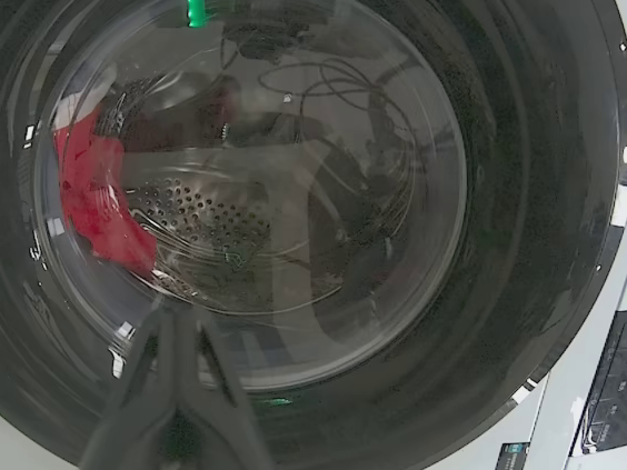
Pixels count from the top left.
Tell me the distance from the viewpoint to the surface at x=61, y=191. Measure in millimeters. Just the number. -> 364
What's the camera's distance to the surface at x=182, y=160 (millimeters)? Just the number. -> 389
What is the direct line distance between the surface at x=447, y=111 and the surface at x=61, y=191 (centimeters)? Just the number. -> 25.9
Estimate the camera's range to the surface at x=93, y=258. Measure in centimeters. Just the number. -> 41.0
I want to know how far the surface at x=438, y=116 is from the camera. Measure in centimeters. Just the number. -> 35.3
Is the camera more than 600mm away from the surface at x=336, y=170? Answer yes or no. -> no
